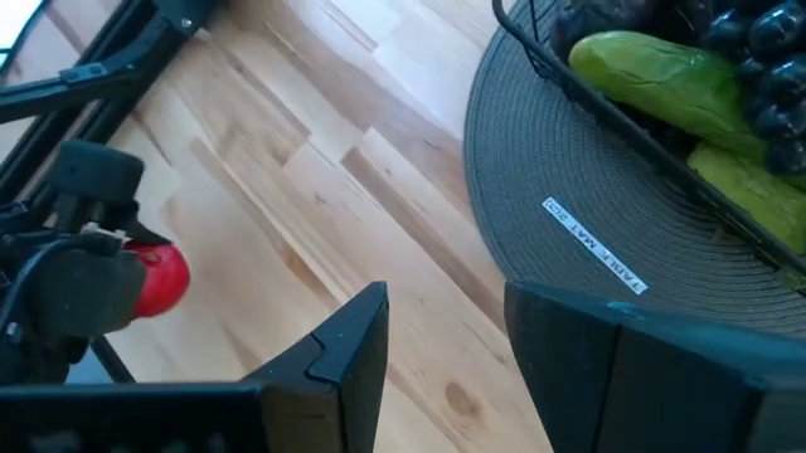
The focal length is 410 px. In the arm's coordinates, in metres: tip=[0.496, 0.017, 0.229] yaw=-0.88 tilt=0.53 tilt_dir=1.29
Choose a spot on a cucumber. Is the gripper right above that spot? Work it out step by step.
Cucumber: pixel (771, 200)
Going straight down, the gripper lands at: (512, 270)
Error right in the image ≈ 0.142 m
Error up in the image ≈ 0.042 m
Image right, in the arm's axes = (cos(yaw), sin(yaw)) = (cos(-0.88), sin(-0.88)) = (0.637, -0.771)
Image up, in the arm's axes = (-sin(yaw), cos(yaw)) = (0.771, 0.637)
Move = error right × image right + error up × image up = 0.142 × (0.637, -0.771) + 0.042 × (0.771, 0.637) = (0.123, -0.083) m
New position = tip + move = (0.496, 0.017) + (0.123, -0.083) = (0.619, -0.066) m
Distance to move = √(0.123² + (-0.083)²) = 0.148 m
Lined up (within 0.02 m)? 0.148 ≥ 0.02, so no
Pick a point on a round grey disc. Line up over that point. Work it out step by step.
Round grey disc: pixel (542, 155)
Going straight down, the gripper lands at: (512, 270)
Error right in the image ≈ 0.024 m
Error up in the image ≈ 0.092 m
Image right, in the arm's axes = (cos(yaw), sin(yaw)) = (cos(-0.88), sin(-0.88)) = (0.637, -0.771)
Image up, in the arm's axes = (-sin(yaw), cos(yaw)) = (0.771, 0.637)
Move = error right × image right + error up × image up = 0.024 × (0.637, -0.771) + 0.092 × (0.771, 0.637) = (0.086, 0.040) m
New position = tip + move = (0.496, 0.017) + (0.086, 0.040) = (0.582, 0.057) m
Distance to move = √(0.086² + 0.040²) = 0.095 m
Already lined up (within 0.02 m)? 0.095 ≥ 0.02, so no
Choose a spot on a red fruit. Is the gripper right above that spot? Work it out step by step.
Red fruit: pixel (166, 285)
Going straight down, the gripper lands at: (512, 270)
Error right in the image ≈ -0.254 m
Error up in the image ≈ -0.013 m
Image right, in the arm's axes = (cos(yaw), sin(yaw)) = (cos(-0.88), sin(-0.88)) = (0.637, -0.771)
Image up, in the arm's axes = (-sin(yaw), cos(yaw)) = (0.771, 0.637)
Move = error right × image right + error up × image up = -0.254 × (0.637, -0.771) + (-0.013) × (0.771, 0.637) = (-0.172, 0.188) m
New position = tip + move = (0.496, 0.017) + (-0.172, 0.188) = (0.324, 0.205) m
Distance to move = √((-0.172)² + 0.188²) = 0.255 m
Lined up (within 0.02 m)? 0.255 ≥ 0.02, so no
